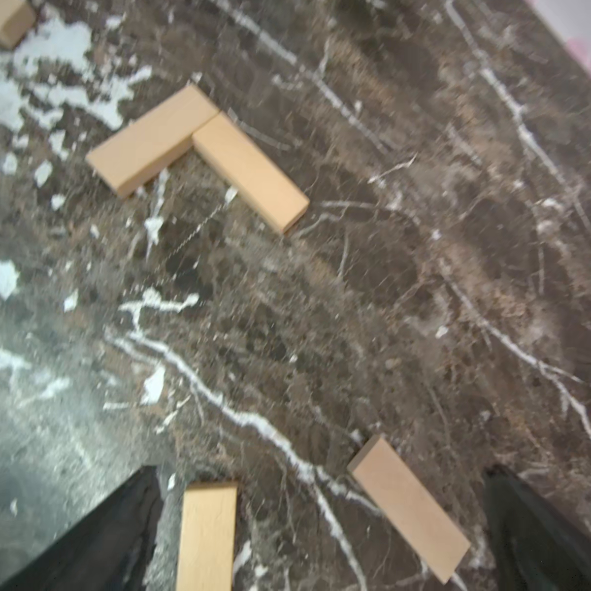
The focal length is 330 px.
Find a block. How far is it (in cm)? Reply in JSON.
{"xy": [379, 469], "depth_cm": 21.7}
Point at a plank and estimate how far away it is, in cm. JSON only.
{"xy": [208, 522], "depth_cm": 19.0}
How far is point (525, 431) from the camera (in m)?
0.260
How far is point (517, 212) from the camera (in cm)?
30.3
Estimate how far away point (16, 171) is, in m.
0.216
